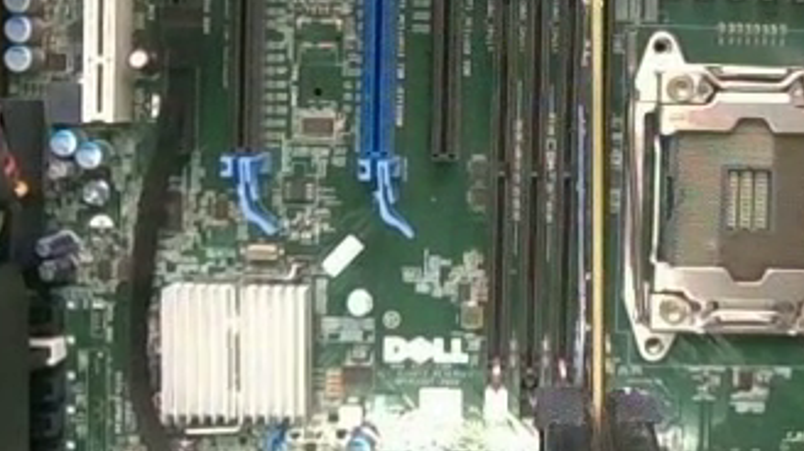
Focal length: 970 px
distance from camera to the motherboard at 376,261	30 cm.
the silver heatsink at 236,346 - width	5 cm.
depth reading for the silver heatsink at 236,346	30 cm.
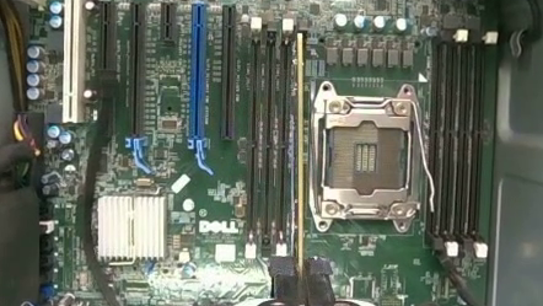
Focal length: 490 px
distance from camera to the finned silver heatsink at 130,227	33 cm.
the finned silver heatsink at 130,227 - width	5 cm.
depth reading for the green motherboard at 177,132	33 cm.
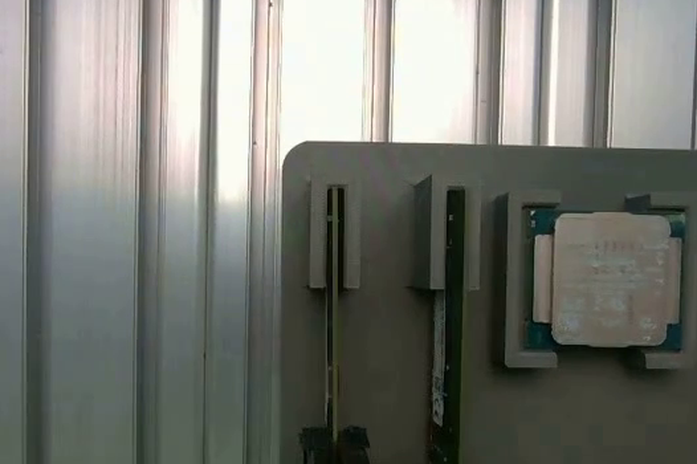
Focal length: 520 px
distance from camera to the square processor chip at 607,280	17 cm.
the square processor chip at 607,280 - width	4 cm.
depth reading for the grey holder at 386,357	18 cm.
